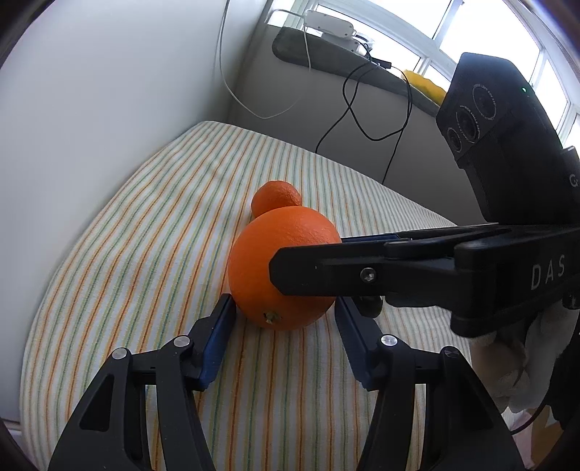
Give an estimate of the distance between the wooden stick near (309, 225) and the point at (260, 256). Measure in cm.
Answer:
I don't see any wooden stick in this image.
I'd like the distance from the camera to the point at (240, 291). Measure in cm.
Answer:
10.5cm
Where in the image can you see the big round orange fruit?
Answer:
(252, 266)
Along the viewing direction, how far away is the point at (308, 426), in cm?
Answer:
9.2cm
